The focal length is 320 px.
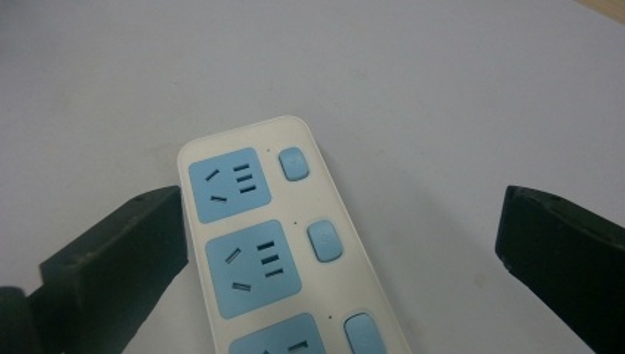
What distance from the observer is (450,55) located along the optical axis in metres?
0.244

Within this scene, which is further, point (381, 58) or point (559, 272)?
point (381, 58)

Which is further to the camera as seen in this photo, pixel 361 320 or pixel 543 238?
pixel 361 320

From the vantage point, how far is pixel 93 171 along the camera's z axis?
0.187 meters

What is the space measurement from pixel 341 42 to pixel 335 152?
0.103 metres

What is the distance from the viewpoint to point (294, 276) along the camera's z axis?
0.434 feet

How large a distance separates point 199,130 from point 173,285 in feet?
0.311

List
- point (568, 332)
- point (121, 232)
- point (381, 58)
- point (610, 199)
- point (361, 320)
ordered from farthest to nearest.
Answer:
point (381, 58) > point (610, 199) > point (568, 332) > point (361, 320) > point (121, 232)

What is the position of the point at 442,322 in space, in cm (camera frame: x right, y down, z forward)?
(6.3, 7.0, 15.3)

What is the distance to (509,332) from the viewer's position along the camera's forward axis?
0.152 m

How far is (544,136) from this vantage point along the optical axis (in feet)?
0.685

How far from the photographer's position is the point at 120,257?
0.065 m

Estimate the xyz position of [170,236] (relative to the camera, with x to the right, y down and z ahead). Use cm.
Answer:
(-3.6, 1.5, 8.2)

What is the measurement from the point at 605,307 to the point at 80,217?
0.214 metres

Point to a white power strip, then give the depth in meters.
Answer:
(276, 244), 0.139 meters

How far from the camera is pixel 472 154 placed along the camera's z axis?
20.1 cm

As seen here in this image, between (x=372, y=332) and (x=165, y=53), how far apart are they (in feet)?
0.756

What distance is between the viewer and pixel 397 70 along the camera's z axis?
0.769 feet
